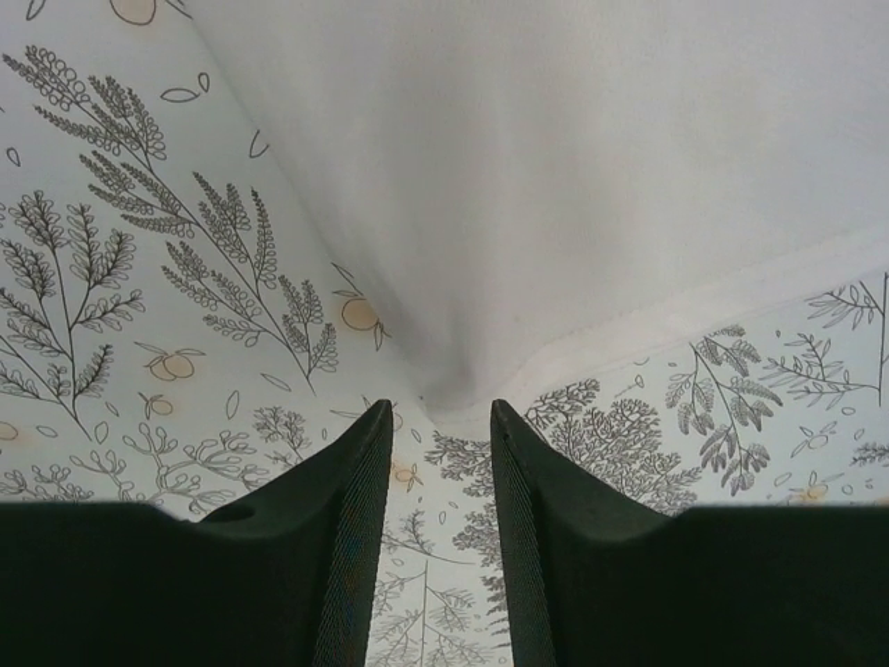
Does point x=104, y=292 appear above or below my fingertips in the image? Above.
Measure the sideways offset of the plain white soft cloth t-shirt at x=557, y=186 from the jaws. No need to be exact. Right: 3cm.
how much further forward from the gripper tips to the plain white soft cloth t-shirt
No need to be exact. 4cm.
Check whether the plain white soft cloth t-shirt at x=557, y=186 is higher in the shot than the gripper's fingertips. Yes.
